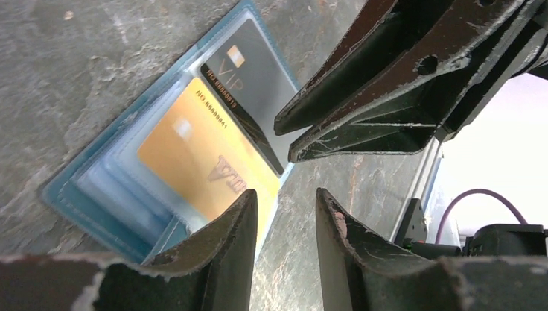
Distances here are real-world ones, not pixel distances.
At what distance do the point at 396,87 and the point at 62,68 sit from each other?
5.39 inches

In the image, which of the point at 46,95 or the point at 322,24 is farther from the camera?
the point at 322,24

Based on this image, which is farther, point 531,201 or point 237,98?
point 531,201

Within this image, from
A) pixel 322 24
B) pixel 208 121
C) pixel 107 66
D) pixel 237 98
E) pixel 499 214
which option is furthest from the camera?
pixel 499 214

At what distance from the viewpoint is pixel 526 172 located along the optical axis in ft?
1.776

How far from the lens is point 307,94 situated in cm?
17.4

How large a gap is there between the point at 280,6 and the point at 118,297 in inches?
9.28

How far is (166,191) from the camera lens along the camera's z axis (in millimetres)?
140

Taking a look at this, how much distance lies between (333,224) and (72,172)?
0.102 meters

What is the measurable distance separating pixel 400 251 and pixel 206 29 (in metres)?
0.156

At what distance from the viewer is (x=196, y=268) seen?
6.1cm

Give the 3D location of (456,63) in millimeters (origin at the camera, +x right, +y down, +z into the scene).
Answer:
(78, -39, 132)

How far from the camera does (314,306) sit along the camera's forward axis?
0.248 meters

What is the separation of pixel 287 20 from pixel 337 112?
118 mm

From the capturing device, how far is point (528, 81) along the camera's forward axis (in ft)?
1.531

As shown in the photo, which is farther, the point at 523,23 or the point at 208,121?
the point at 208,121

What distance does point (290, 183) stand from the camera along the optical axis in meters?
0.233

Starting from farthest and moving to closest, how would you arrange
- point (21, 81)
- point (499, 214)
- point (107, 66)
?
1. point (499, 214)
2. point (107, 66)
3. point (21, 81)

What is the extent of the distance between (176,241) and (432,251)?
1.032ft

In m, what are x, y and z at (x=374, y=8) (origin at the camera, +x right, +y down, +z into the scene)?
(0.051, -0.074, 0.159)

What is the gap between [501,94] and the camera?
49.8 centimetres

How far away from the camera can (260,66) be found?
8.30 inches

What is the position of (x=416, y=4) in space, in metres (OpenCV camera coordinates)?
(0.070, -0.074, 0.153)
